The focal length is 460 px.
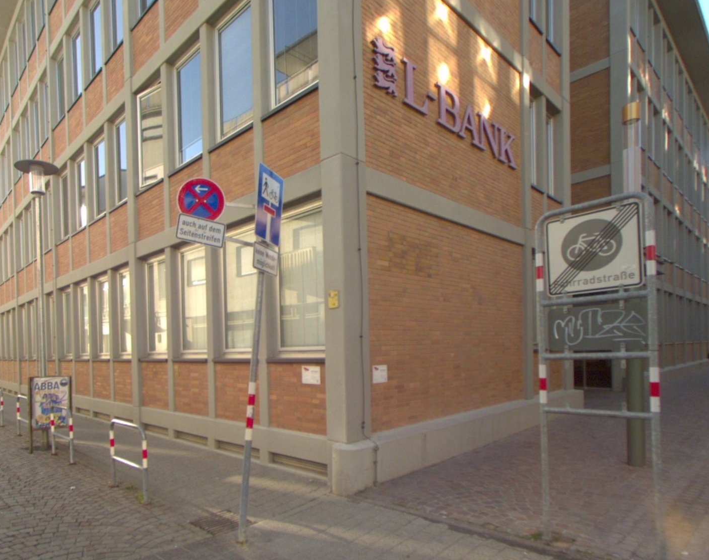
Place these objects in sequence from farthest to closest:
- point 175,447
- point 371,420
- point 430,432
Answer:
point 175,447 → point 430,432 → point 371,420

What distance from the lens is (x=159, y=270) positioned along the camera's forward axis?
814 cm

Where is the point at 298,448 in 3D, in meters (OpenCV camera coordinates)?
(-0.68, 2.04, 5.29)

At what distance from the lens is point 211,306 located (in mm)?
6735

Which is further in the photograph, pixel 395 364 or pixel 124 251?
pixel 124 251

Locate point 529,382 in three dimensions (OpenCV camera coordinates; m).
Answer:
(3.17, 1.96, 9.14)

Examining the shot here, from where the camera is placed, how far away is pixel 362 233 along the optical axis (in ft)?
18.0

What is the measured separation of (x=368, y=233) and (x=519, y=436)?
483cm

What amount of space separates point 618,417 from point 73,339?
504 inches

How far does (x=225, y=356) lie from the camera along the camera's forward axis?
664 cm

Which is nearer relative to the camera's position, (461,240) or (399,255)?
(399,255)

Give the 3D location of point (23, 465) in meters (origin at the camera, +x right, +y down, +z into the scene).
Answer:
(-5.15, 2.83, 5.94)

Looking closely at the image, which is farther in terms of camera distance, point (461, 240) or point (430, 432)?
point (461, 240)

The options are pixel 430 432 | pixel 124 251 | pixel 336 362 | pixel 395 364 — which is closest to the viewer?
pixel 336 362

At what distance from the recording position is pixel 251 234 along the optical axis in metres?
3.50

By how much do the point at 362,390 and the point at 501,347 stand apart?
404cm

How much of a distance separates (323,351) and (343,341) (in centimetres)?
27

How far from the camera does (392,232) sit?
6123 mm

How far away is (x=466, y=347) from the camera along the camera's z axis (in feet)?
24.5

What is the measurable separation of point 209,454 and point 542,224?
797cm

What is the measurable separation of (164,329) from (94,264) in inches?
132

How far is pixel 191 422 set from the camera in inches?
270

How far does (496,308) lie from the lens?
8.44m
